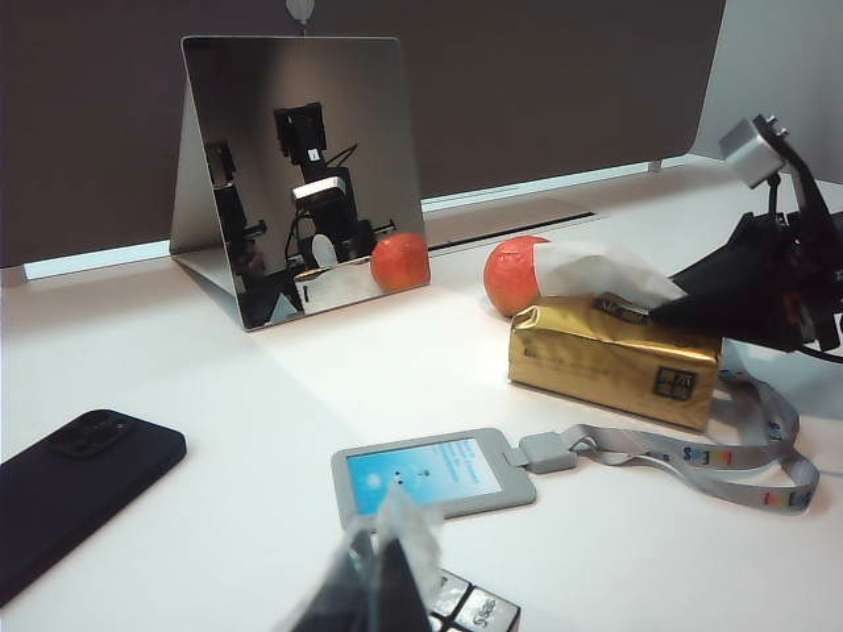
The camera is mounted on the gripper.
Q1. Along the approach vector, what's the offset from the TCP to the black phone, in centimeters? Digits only.
A1. 18.2

Q2. The gripper must shift which way to line up with the black phone, left or right?
A2. left

Q3. Do I correct left or right to get aligned with the orange ball located at (x=510, y=283)?
A3. right

Q4. Approach-axis distance from fingertips to the orange ball located at (x=510, y=283), please. I need it in centimeters. Digits only.
A4. 39.7

